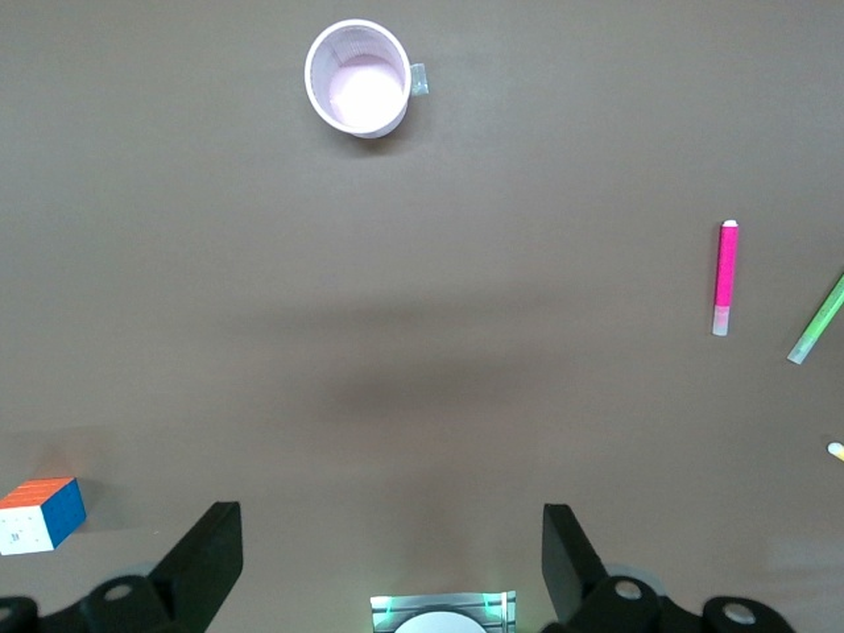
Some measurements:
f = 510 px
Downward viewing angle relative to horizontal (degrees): 74
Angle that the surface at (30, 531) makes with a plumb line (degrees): 86
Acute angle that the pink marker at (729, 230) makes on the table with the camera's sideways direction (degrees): 84
